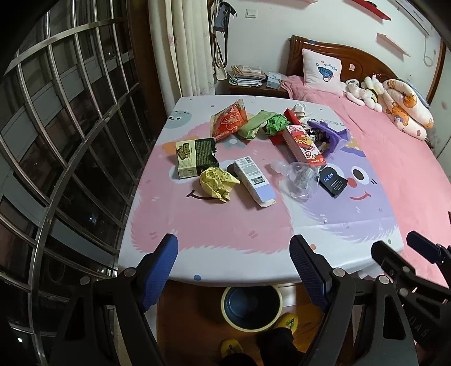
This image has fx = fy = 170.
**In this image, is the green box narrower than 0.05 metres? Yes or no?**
No

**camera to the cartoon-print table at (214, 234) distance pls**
0.307 metres

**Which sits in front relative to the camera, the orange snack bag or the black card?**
The black card

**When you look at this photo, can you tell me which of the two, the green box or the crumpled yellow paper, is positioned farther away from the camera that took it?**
The green box

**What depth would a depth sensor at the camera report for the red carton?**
0.387 metres

